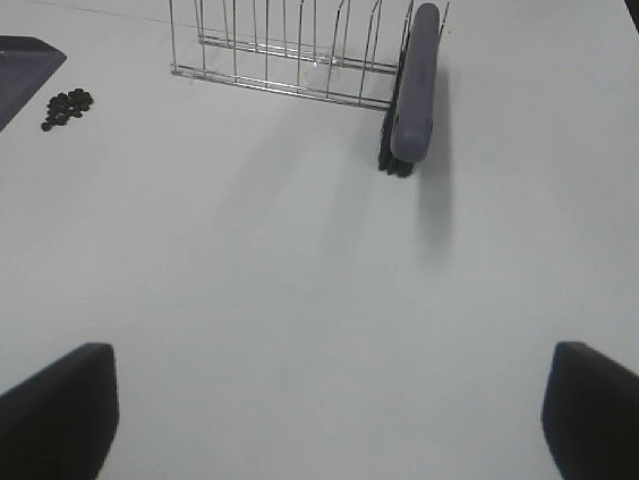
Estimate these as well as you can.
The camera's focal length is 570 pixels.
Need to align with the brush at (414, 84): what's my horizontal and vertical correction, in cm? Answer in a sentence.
Pointing the fingers straight at the brush at (414, 84) calls for a shift of 7.1 centimetres right and 2.4 centimetres up.
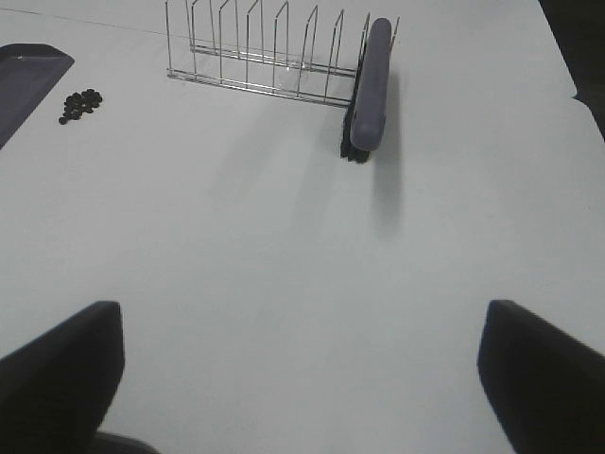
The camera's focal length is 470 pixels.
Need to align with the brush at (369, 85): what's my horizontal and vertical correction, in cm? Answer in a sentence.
Pointing the fingers straight at the brush at (369, 85) calls for a shift of 6.9 centimetres right and 2.4 centimetres up.
